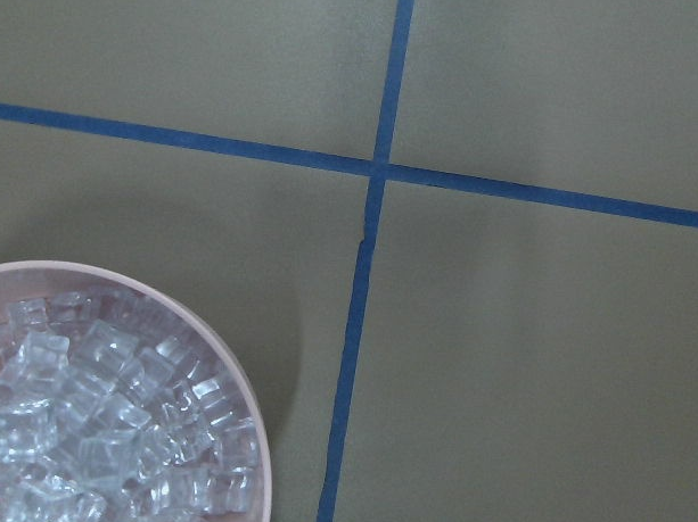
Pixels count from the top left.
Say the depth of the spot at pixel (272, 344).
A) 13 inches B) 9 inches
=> A
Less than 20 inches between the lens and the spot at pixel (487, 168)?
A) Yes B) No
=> A
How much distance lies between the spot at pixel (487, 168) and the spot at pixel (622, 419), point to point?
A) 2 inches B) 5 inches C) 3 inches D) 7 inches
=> D
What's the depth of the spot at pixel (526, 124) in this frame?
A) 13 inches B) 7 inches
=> A
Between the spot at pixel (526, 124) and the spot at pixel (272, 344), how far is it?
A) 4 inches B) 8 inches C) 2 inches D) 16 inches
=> B
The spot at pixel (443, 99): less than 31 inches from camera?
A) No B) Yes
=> B
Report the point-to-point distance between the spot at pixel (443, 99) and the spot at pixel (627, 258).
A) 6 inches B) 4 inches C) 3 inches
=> A
